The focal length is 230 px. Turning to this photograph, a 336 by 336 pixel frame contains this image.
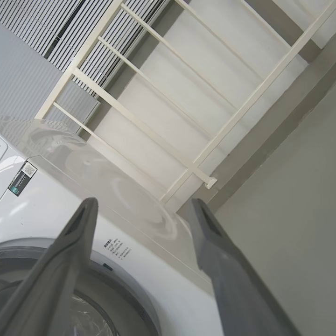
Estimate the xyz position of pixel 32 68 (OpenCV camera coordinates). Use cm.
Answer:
(-67.3, -50.0, 105.7)

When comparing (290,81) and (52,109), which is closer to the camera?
(52,109)

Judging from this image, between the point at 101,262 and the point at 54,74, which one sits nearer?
the point at 101,262

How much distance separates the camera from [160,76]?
1135 mm

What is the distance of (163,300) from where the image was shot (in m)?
0.429

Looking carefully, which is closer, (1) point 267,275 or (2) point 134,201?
(2) point 134,201

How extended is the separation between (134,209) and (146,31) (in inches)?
34.63

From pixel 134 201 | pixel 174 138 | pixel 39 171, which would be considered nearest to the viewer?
pixel 39 171

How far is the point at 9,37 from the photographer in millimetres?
1008

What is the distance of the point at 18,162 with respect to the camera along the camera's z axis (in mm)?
355

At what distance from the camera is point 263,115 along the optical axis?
1.312 m

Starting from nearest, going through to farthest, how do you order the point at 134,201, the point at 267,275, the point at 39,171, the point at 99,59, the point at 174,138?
the point at 39,171 → the point at 134,201 → the point at 267,275 → the point at 99,59 → the point at 174,138

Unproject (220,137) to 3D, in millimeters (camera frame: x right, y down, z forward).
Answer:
(258, -152, 1187)

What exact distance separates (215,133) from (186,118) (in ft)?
0.544

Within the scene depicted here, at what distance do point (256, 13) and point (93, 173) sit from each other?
3.544ft

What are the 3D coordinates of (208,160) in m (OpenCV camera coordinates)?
(0.218, -0.043, 1.313)

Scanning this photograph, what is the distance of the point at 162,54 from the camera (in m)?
1.112

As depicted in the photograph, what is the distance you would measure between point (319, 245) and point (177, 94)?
84.2 cm

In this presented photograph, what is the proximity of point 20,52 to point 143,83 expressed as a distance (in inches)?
24.98

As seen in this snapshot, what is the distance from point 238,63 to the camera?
1.163 m

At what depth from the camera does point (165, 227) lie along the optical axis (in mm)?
581

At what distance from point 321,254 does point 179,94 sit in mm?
859

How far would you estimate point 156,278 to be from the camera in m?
0.418
